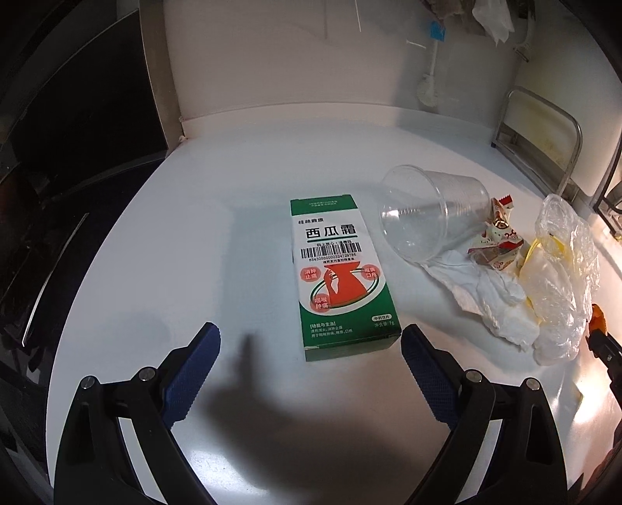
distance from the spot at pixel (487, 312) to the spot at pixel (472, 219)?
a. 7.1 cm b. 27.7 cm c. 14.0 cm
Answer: a
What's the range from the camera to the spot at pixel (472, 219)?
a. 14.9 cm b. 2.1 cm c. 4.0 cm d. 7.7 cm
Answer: a
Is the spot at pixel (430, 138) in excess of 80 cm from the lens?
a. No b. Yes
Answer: a
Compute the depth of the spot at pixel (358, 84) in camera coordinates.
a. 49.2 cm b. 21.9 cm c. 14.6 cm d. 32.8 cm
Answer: d
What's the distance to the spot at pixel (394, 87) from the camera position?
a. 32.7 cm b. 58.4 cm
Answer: a
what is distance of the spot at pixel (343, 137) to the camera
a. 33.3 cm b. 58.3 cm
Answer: a
